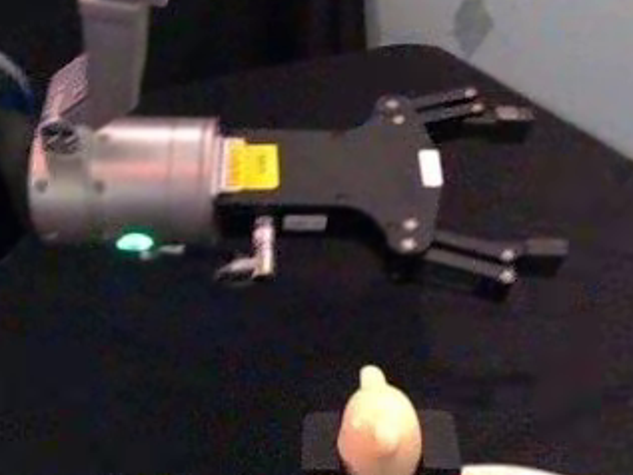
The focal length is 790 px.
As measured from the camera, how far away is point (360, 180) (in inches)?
13.24

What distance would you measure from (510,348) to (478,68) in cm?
41.1

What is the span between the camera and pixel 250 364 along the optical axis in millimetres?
436

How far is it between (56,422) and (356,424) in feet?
0.979

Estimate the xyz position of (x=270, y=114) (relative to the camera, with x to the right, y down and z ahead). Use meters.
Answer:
(-0.041, -0.112, 0.710)

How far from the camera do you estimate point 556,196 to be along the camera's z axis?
567mm

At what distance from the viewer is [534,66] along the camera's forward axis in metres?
0.700

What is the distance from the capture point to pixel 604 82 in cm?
62.3

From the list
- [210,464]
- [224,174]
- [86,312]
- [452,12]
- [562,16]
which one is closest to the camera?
[224,174]

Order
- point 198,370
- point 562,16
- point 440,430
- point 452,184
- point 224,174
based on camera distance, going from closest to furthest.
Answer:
1. point 440,430
2. point 224,174
3. point 198,370
4. point 452,184
5. point 562,16

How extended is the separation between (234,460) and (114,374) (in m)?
0.092

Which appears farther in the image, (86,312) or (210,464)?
(86,312)

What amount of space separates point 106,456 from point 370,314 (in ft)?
0.547

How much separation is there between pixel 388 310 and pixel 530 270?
15.0cm

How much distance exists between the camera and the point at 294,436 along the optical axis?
39.1cm

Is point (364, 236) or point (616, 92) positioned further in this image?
point (616, 92)

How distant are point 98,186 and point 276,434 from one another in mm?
154

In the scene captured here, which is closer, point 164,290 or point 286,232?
point 286,232

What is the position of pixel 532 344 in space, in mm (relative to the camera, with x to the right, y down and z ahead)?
(120, 59, 439)

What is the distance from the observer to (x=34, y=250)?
53.0cm

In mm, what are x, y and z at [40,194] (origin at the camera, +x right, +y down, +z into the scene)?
(-110, -18, 317)

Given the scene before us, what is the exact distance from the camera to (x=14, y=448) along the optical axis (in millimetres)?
389

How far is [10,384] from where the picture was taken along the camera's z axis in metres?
0.425
